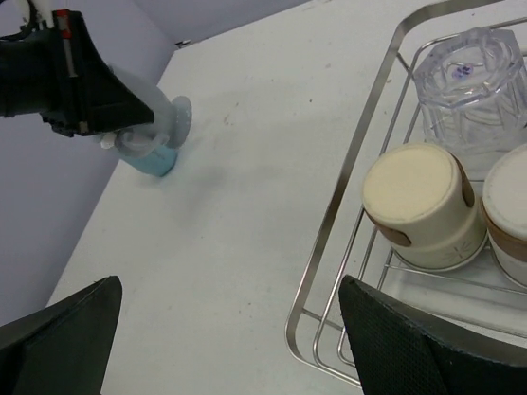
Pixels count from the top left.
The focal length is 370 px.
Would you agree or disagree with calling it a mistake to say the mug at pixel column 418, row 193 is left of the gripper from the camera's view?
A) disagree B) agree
B) agree
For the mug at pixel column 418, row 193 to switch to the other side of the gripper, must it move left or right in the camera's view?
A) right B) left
B) left
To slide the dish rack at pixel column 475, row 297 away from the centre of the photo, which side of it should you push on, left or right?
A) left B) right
A) left
